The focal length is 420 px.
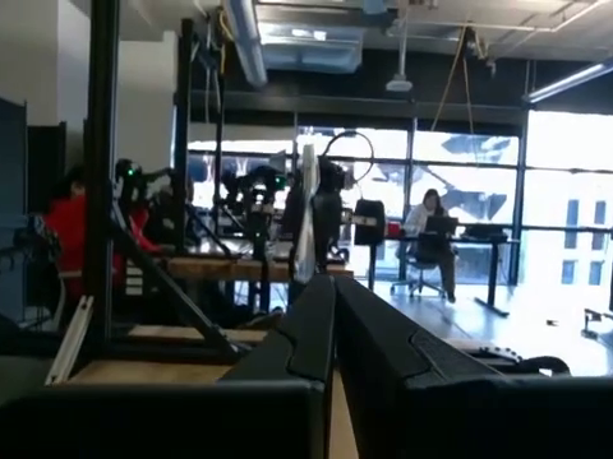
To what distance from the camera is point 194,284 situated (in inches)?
68.58

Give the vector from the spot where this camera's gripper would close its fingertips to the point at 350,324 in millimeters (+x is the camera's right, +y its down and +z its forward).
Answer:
(0, 2, -22)

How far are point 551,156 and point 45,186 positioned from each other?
16.506 feet

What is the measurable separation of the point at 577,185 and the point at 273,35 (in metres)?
3.607

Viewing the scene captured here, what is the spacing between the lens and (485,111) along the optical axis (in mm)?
4535

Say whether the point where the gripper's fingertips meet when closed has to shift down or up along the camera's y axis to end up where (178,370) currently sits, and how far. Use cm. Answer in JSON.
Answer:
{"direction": "down", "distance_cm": 20.9}

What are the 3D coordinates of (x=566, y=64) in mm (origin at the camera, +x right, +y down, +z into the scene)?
(2844, -1810, 4508)

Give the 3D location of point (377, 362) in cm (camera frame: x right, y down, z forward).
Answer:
(1.2, 2.3, 7.1)

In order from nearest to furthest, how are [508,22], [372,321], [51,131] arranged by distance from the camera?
[372,321]
[51,131]
[508,22]

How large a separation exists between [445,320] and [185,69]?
3006mm

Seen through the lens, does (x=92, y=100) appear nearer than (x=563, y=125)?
Yes

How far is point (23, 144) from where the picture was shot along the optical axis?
10.397 feet

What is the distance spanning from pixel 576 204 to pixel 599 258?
25.10 inches

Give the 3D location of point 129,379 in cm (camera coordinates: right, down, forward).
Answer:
(-26.5, 22.5, 61.7)

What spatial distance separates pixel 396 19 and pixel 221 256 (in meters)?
3.093

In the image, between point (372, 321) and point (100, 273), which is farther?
point (100, 273)

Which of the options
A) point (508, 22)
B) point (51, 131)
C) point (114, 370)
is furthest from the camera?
point (508, 22)

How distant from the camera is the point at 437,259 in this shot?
432.1 cm

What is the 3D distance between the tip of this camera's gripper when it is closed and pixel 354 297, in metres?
0.020

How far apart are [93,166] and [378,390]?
0.701 metres

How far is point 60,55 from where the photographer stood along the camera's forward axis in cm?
341.7

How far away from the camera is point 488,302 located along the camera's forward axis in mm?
4413

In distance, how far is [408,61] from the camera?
4.541 metres

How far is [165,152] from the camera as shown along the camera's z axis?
3.607 m

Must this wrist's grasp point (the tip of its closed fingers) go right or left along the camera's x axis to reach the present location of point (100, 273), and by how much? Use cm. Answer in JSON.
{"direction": "left", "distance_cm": 34.8}

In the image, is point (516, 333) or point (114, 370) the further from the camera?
point (516, 333)

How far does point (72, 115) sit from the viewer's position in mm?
3564
